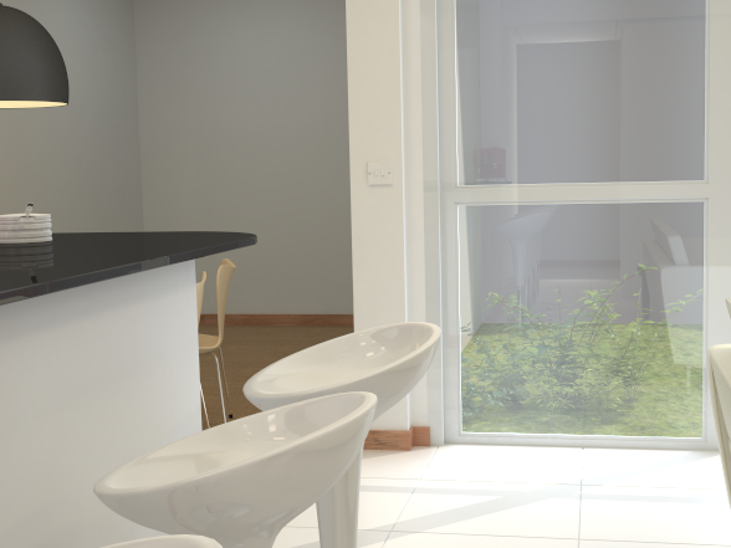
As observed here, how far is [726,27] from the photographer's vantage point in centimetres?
500

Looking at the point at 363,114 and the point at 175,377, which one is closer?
the point at 175,377

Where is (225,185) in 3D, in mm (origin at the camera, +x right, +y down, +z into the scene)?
(-1244, -785, 9804)

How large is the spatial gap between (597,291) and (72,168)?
490 centimetres

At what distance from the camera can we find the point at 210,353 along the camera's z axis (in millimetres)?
5734

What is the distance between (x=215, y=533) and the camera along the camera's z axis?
160cm

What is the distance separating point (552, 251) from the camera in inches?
208

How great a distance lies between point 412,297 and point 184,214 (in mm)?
4950

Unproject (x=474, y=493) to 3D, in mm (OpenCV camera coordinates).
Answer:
(456, 923, 4605)

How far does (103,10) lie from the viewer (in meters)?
9.22

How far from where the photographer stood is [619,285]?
17.1ft

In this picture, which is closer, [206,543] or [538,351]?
[206,543]

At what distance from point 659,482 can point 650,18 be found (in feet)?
6.92

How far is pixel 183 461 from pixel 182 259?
0.51 meters

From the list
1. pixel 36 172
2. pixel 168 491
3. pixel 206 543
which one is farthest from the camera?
pixel 36 172

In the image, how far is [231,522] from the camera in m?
1.57

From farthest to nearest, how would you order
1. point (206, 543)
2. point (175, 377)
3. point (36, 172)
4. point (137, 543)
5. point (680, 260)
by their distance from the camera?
point (36, 172) → point (680, 260) → point (175, 377) → point (137, 543) → point (206, 543)

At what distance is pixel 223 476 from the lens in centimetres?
150

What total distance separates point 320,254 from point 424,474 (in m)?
4.93

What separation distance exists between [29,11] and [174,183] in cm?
229

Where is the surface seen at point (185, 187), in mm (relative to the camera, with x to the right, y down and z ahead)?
(-1609, -779, 9878)

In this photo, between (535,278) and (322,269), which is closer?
(535,278)

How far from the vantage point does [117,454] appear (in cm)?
214
